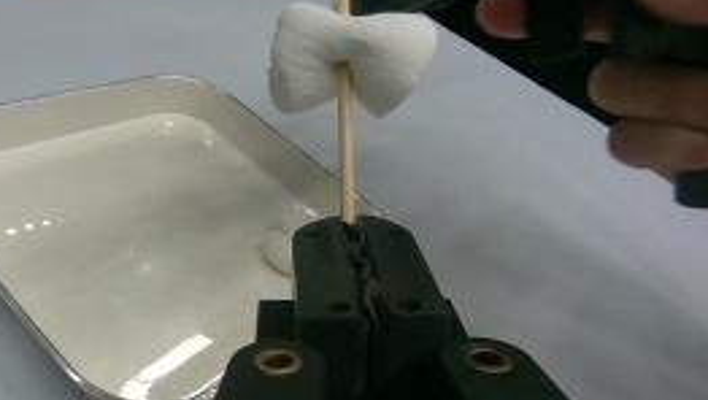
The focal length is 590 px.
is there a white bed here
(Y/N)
N

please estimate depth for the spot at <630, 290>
328mm

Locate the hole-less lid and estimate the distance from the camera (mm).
hole-less lid not found

